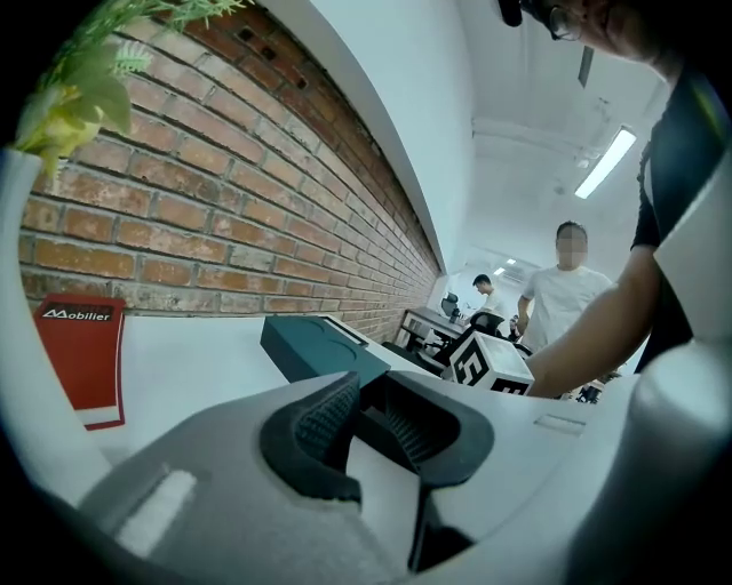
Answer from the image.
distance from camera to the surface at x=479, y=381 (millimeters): 146
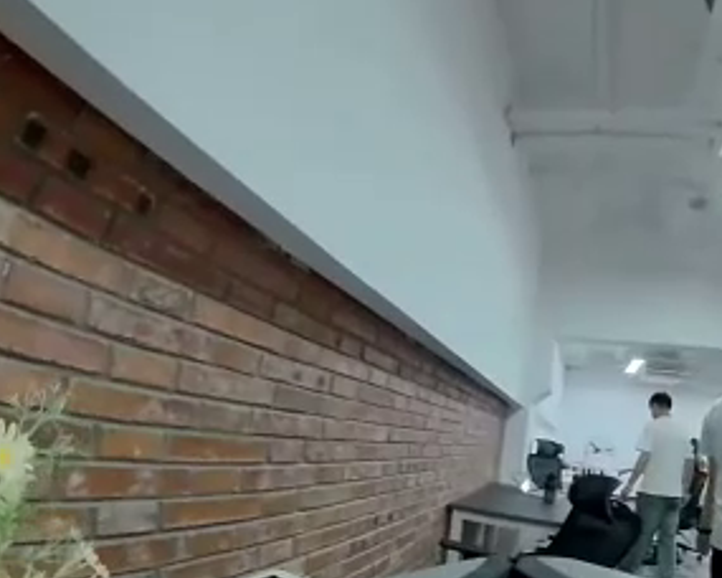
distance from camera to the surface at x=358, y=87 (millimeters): 845
